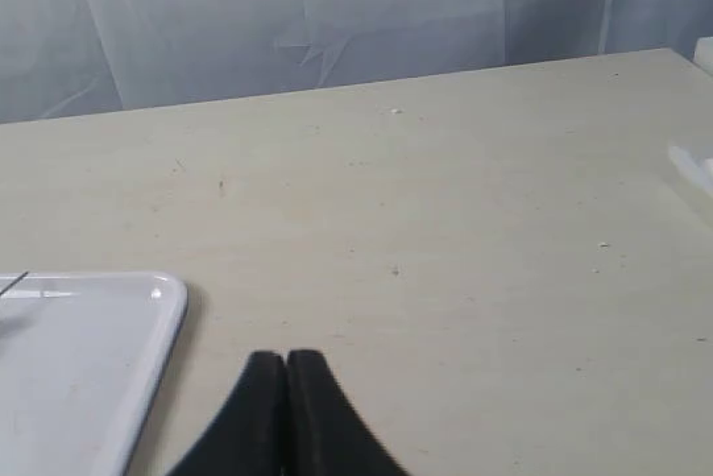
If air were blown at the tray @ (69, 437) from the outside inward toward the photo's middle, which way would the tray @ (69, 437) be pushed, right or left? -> Right.
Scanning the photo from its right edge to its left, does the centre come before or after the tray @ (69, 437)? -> Before.
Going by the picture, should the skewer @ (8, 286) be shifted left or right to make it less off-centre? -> Right.
